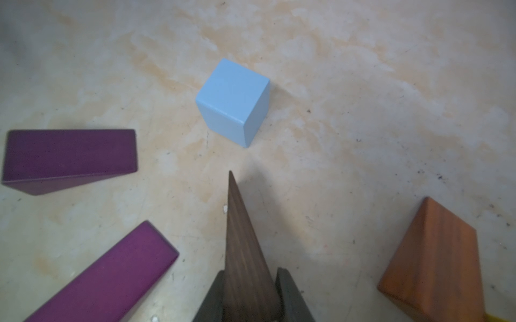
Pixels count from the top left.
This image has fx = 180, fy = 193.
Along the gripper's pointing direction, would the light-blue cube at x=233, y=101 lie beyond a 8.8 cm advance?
no
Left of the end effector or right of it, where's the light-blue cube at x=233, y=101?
left
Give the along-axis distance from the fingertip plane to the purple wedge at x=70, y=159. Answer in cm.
2.8 cm
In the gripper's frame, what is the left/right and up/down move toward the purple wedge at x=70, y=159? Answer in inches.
4.0 in left, 1.9 in up
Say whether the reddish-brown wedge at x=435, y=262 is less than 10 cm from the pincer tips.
yes
